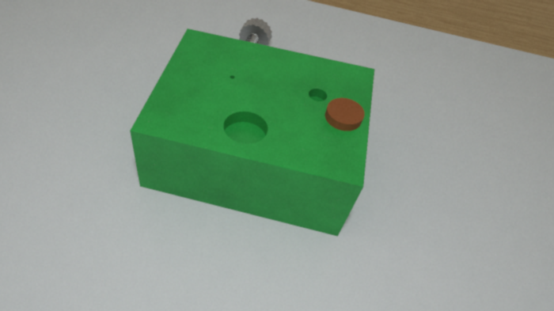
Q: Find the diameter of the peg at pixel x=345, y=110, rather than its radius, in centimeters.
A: 3.2 centimeters
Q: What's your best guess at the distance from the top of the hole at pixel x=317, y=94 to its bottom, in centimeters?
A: 0.9 centimeters
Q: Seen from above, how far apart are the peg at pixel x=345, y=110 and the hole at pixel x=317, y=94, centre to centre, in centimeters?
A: 3.4 centimeters
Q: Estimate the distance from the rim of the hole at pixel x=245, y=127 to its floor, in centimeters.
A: 1.3 centimeters
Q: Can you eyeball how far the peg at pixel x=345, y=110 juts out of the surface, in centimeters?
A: 0.8 centimeters
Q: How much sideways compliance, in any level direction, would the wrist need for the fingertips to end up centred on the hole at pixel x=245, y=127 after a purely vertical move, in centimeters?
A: 22.8 centimeters
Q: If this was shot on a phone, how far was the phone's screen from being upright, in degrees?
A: 48 deg
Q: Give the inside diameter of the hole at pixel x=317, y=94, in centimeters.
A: 1.7 centimeters
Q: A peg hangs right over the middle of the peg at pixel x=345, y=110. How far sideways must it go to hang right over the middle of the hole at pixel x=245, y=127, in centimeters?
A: 8.7 centimeters
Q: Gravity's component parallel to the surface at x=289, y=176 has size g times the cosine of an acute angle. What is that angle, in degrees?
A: 0 deg
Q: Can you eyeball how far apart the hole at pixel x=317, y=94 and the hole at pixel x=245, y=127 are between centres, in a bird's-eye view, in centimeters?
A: 8.0 centimeters
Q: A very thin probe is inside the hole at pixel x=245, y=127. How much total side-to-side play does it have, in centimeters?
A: 3.7 centimeters
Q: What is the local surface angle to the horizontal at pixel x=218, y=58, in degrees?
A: 0 deg
